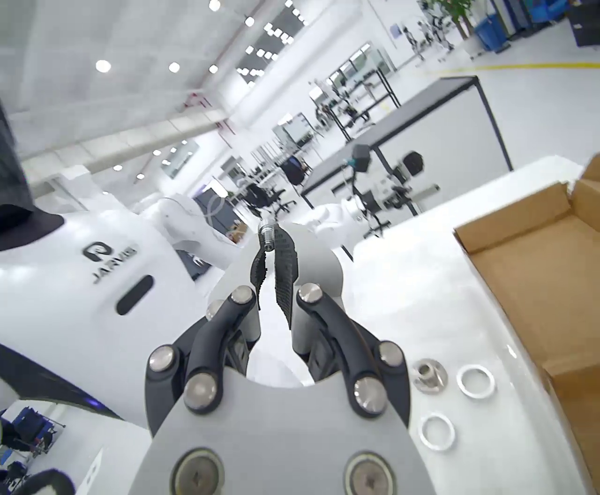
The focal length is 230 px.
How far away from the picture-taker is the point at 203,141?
6.273 metres

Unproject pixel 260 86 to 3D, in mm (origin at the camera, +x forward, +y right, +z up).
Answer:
(5859, -632, 4094)

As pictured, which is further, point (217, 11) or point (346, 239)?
point (217, 11)

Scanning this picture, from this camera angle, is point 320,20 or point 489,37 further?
point 320,20

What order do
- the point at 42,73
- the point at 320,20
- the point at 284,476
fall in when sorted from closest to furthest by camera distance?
the point at 284,476 < the point at 42,73 < the point at 320,20

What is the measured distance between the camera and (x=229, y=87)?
6.241 m

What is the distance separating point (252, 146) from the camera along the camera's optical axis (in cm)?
646.7

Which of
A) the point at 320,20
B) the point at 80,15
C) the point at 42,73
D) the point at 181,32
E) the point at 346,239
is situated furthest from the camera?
the point at 320,20

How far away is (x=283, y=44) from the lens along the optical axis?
17.735ft

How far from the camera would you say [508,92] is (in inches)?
85.80

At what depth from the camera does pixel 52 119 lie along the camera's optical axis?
3799 mm

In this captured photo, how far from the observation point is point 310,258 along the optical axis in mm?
102

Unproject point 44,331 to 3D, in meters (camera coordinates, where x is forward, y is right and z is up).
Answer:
(0.244, -0.272, -0.104)

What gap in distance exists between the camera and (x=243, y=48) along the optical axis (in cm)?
559.3

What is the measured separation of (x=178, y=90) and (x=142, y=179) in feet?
8.387

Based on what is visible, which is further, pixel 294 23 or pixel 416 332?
pixel 294 23

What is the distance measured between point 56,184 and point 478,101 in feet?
19.252

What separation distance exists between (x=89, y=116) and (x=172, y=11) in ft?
8.505

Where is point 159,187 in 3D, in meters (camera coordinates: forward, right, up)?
(6.359, -3.521, 1.487)

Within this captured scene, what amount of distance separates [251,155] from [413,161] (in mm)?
6547

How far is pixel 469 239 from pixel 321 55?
20.842ft

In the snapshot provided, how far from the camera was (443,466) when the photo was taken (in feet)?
0.852

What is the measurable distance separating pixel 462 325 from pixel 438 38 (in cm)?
643.3
